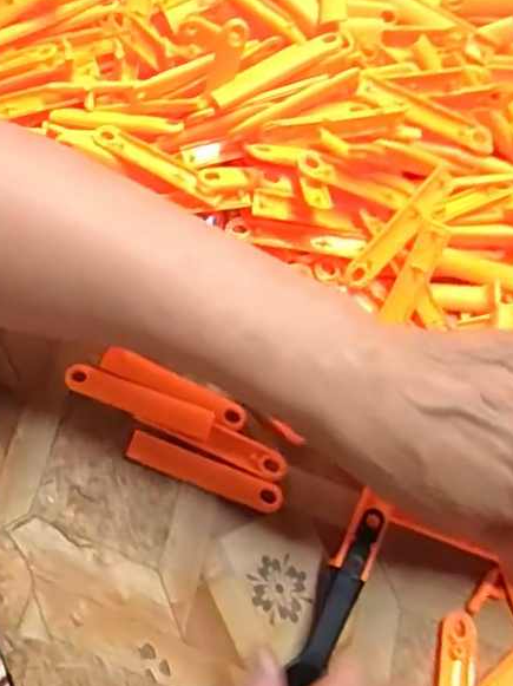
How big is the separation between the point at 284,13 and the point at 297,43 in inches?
0.81

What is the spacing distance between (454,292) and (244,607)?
0.192m

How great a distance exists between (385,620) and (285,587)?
4.7 centimetres

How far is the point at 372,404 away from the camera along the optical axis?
0.255m

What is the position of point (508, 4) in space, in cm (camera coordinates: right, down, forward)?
(14.0, -19.1, 39.8)

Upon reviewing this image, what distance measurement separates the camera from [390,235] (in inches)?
13.96

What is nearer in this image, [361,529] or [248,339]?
[248,339]

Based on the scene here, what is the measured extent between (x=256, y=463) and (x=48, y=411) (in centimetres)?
10.3

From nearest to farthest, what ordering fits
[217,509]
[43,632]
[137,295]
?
[137,295] < [43,632] < [217,509]

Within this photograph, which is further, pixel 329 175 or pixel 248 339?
pixel 329 175

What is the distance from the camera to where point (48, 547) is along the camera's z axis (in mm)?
306

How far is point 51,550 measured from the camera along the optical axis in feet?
1.002

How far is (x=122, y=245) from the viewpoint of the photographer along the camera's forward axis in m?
0.241

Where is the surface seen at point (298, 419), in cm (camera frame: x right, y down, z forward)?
(1.4, 2.8, 25.9)

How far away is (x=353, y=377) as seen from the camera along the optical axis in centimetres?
25.6

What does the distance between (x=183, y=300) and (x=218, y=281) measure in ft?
0.053

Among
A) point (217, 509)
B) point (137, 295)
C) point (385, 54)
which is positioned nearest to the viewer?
point (137, 295)

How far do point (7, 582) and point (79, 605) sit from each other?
3.4cm

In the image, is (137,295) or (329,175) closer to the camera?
(137,295)

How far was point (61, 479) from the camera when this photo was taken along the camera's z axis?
0.315m

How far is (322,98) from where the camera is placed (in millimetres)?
360

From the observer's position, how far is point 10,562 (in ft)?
0.990

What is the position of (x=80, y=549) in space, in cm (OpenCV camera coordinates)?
(-8.1, 9.4, 30.8)
